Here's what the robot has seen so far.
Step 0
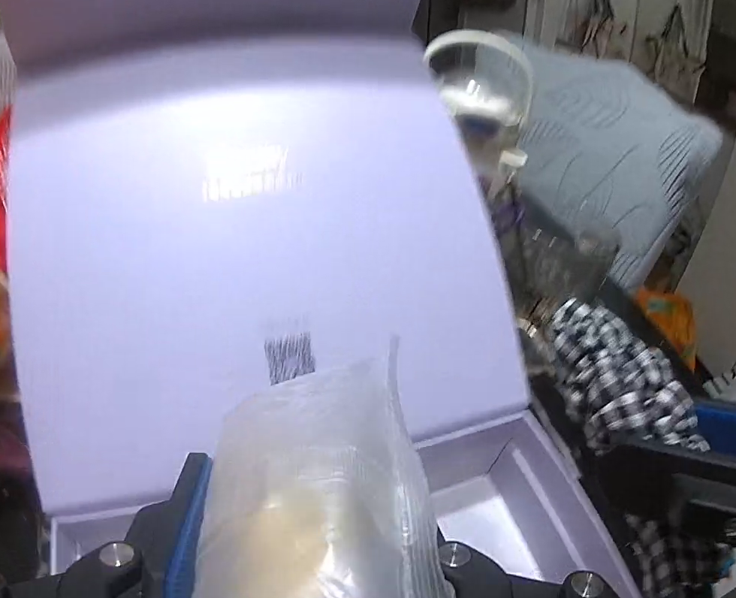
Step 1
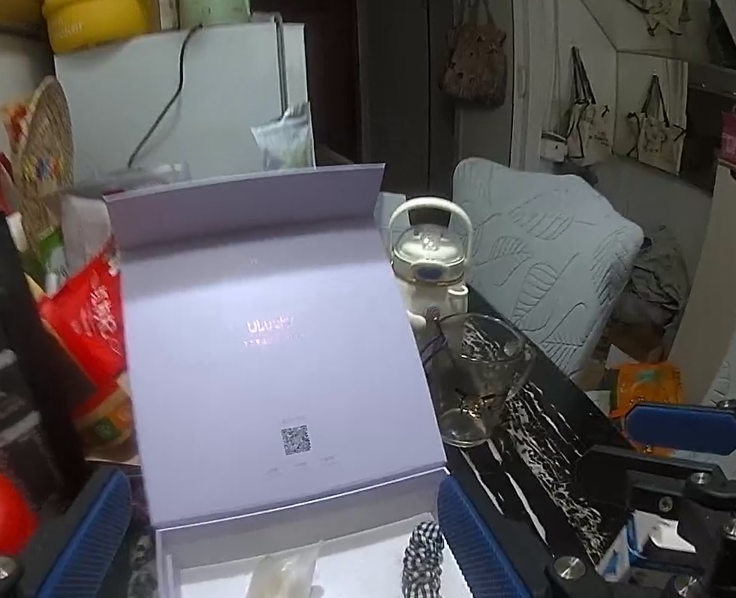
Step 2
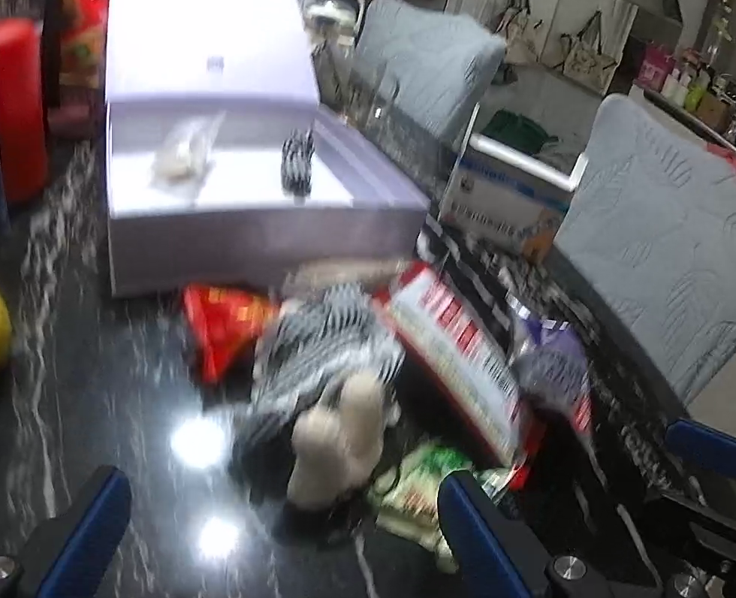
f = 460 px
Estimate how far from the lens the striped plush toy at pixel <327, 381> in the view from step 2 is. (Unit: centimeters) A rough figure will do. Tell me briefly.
It's roughly 18 centimeters from the lens.
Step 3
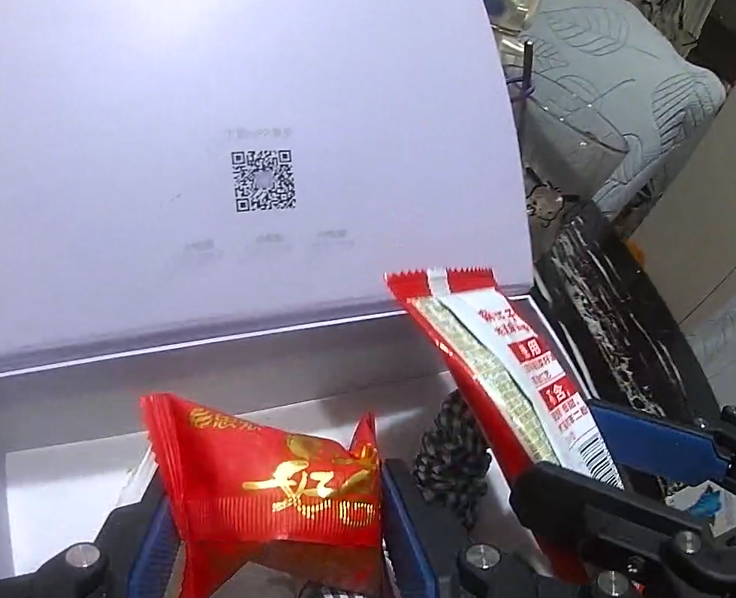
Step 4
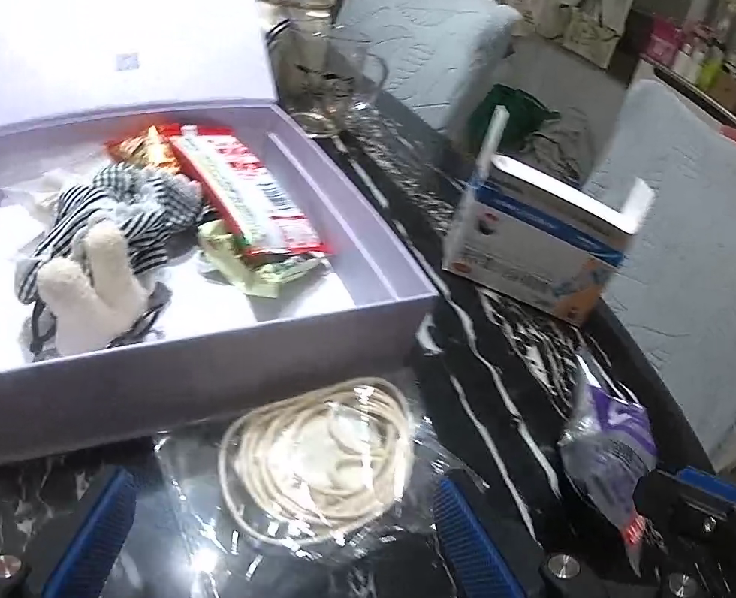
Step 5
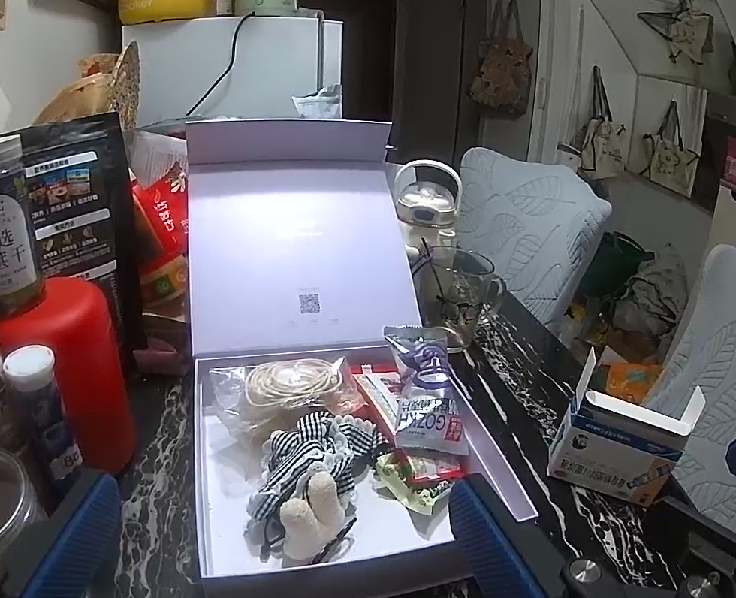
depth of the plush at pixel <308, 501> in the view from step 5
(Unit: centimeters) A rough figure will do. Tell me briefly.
That's 27 centimeters.
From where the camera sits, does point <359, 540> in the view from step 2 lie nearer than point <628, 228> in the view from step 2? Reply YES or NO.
YES
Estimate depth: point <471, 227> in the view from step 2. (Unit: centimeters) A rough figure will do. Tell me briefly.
45 centimeters, roughly.
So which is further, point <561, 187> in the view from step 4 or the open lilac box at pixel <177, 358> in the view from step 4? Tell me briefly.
Point <561, 187> in the view from step 4 is farther.
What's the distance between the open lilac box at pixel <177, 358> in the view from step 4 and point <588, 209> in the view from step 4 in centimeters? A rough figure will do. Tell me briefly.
Just about 26 centimeters.
